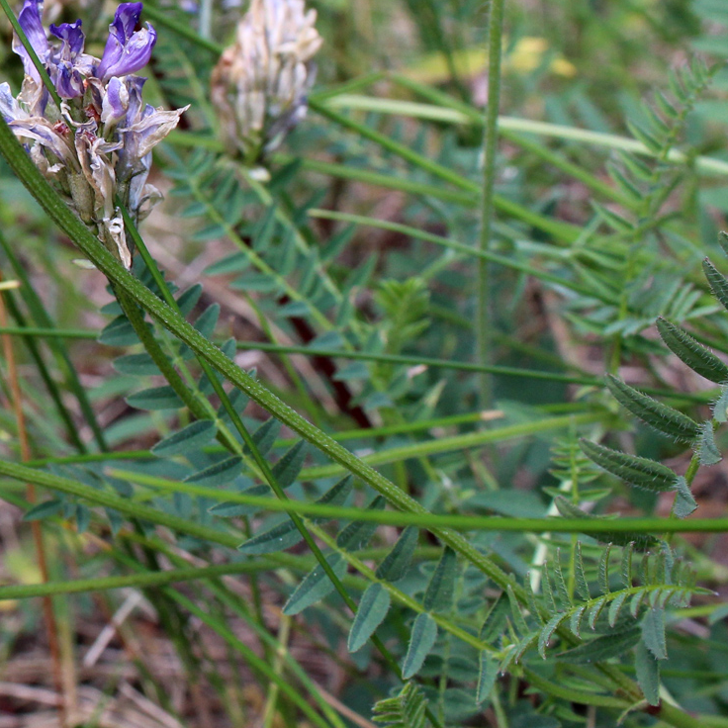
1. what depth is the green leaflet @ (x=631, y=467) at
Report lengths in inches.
5.8
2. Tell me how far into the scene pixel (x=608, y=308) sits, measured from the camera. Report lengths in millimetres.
209
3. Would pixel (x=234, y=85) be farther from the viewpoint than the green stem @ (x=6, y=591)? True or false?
true
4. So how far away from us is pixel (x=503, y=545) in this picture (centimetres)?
19.5
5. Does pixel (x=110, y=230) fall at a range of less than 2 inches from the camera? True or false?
false
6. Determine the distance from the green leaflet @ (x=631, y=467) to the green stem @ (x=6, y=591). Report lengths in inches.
2.9
